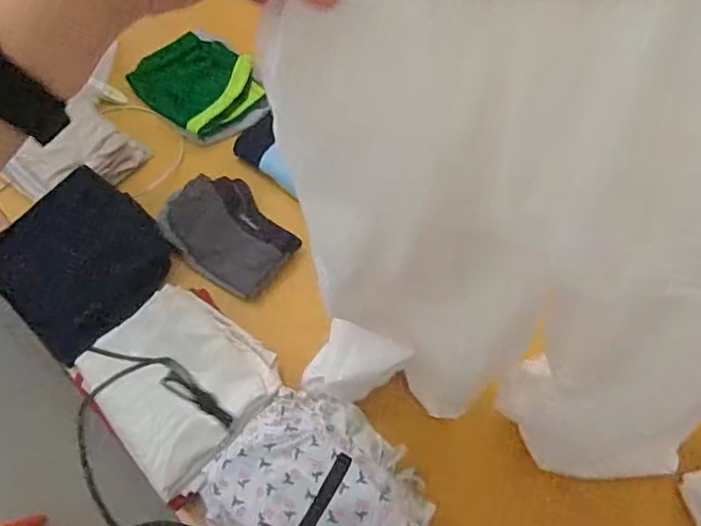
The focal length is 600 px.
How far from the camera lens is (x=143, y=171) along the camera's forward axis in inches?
41.13

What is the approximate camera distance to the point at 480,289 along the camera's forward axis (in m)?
0.556

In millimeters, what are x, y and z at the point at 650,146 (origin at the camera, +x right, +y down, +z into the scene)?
(154, -62, 322)

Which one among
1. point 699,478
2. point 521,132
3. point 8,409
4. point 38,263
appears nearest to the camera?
point 521,132

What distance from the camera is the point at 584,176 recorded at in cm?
35.2

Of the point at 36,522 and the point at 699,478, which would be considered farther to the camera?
the point at 36,522

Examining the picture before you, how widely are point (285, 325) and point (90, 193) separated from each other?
407 millimetres

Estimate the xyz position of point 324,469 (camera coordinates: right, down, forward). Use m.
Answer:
(-0.035, 0.244, 0.746)

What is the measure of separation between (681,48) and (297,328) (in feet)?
2.469

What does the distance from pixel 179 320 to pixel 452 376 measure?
0.384m

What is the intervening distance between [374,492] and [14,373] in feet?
2.581

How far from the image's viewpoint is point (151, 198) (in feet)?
3.329

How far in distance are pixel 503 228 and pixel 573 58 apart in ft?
0.455

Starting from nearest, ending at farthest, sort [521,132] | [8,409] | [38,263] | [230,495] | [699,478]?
[521,132] < [230,495] < [699,478] < [38,263] < [8,409]

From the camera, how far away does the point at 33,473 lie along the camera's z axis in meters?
1.205

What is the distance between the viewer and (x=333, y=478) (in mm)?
423

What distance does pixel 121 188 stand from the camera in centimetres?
100.6

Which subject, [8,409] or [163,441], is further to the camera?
[8,409]

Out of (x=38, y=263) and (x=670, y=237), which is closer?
(x=670, y=237)

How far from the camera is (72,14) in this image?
24.8 cm

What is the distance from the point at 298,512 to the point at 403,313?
270 mm

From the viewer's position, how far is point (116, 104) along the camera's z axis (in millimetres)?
1066

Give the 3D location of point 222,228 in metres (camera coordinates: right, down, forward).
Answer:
(-0.220, -0.061, 1.001)
